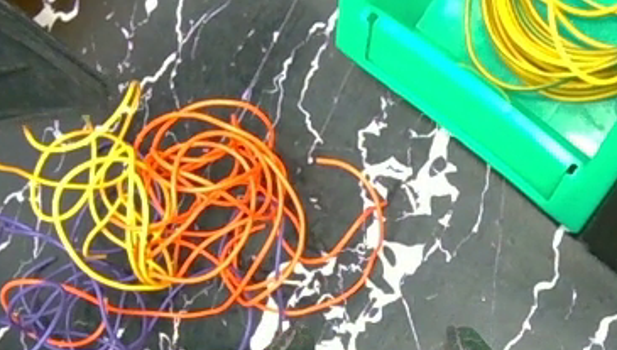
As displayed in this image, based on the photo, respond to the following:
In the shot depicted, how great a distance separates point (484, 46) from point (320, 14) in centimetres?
7.7

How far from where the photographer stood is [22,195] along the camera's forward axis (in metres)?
0.40

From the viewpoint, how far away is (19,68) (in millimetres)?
314

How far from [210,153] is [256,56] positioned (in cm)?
4.9

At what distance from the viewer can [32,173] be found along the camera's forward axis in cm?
39.5

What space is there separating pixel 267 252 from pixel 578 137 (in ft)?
0.47

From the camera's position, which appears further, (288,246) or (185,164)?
(185,164)

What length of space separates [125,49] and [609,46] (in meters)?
0.23

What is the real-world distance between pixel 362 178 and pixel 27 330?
0.20 meters

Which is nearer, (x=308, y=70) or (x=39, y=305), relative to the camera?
(x=308, y=70)

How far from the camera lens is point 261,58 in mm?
347

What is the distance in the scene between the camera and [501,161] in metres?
0.26

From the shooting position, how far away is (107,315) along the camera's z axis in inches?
14.48

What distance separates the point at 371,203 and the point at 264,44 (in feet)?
0.29

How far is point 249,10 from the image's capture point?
352 millimetres

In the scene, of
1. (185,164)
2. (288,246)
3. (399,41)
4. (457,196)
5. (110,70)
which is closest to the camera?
(399,41)

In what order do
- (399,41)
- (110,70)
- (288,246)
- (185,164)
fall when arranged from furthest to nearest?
(110,70) → (185,164) → (288,246) → (399,41)

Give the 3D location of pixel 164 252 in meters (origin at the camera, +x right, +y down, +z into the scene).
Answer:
(-0.066, 0.037, 0.352)

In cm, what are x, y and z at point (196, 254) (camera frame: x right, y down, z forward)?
(-5.0, 3.7, 34.4)

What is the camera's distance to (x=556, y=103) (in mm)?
285

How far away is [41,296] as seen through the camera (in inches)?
15.19

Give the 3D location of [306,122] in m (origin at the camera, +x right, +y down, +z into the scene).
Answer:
(0.000, -0.023, 0.334)
